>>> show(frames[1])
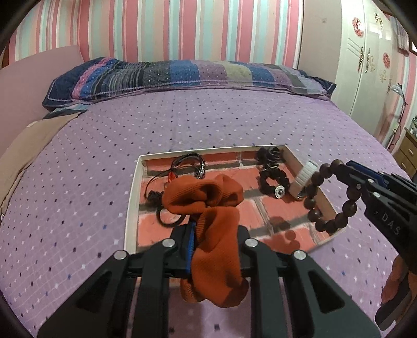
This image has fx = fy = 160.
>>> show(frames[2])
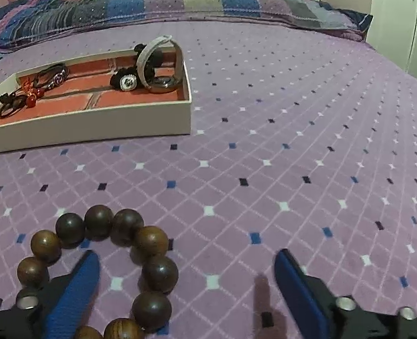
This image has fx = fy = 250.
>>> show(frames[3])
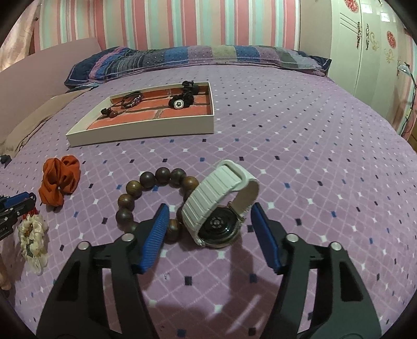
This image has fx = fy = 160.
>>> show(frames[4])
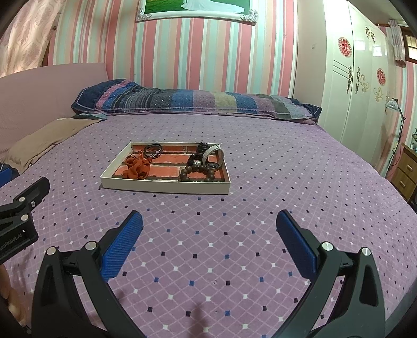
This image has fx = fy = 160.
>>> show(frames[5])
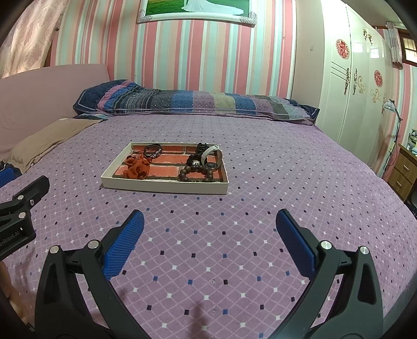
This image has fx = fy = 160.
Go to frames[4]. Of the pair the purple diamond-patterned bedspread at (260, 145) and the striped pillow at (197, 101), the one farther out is the striped pillow.
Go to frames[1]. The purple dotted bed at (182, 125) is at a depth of 471 mm.
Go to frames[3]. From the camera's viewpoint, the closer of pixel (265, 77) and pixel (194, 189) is pixel (194, 189).
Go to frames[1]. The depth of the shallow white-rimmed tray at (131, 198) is 227 mm.
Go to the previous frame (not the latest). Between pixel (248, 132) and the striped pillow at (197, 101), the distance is 539 mm.
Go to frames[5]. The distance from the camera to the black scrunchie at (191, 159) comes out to 508 mm.
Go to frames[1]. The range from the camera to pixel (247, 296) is 152 mm.
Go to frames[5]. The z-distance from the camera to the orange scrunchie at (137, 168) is 387 mm.
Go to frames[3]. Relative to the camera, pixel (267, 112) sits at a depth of 339 mm.
